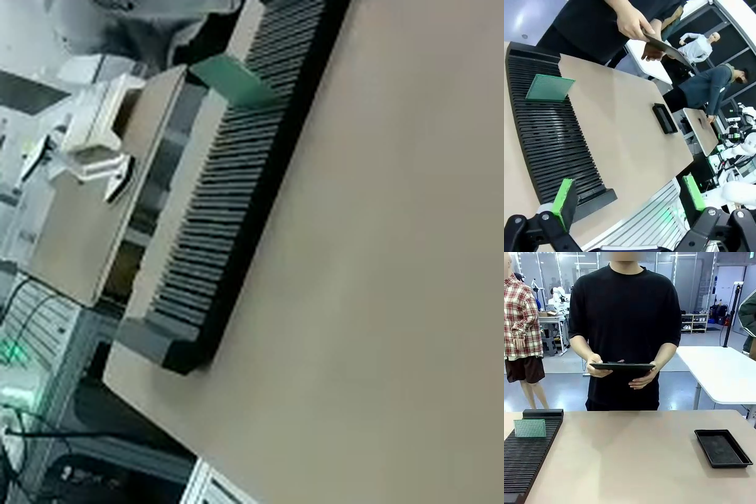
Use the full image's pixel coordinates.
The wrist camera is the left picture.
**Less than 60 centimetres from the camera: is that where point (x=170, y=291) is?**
no

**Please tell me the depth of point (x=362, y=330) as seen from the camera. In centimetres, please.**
Approximately 66.5 centimetres.

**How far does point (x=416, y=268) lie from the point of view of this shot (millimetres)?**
I'd say 634 millimetres.

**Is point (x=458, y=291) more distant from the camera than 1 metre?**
no

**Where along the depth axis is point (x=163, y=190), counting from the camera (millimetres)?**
I'd estimate 2075 millimetres.

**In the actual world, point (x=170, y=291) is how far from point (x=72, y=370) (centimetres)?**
It's about 113.8 centimetres.

